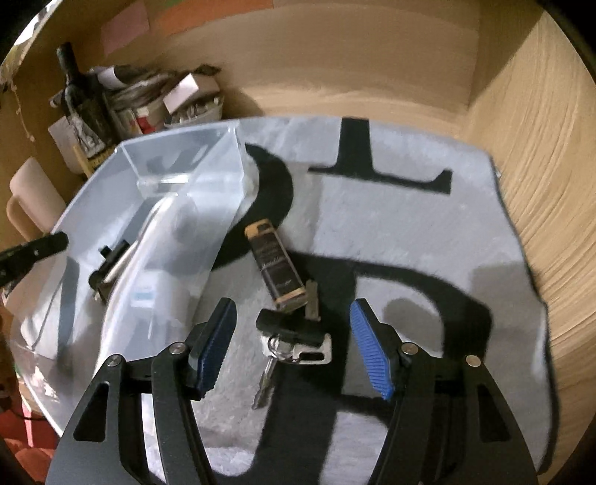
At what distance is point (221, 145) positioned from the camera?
165 mm

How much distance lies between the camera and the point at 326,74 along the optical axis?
284mm

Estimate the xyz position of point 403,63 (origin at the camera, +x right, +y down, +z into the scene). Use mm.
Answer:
(168, -277, 233)

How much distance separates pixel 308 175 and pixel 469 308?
0.659ft

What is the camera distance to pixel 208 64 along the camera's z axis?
0.29 metres

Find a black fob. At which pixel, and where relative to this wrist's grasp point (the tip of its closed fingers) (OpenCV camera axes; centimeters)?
[294, 336], offset (0.1, 1.8, 0.3)

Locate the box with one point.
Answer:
[179,187]

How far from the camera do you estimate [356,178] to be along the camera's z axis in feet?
0.75

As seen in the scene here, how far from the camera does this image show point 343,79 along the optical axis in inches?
11.23

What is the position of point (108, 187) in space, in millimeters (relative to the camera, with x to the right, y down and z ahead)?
(-208, -68, 192)

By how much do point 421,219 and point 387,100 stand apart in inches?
9.28

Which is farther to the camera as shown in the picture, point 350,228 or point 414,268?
point 350,228

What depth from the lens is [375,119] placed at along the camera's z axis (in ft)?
1.07

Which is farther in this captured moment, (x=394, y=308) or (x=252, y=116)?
(x=252, y=116)

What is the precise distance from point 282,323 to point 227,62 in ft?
1.32

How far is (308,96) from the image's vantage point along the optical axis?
32.2 cm

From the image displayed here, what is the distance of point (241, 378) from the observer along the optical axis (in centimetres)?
12.7

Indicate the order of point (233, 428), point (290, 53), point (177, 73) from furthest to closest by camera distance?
point (177, 73) → point (290, 53) → point (233, 428)
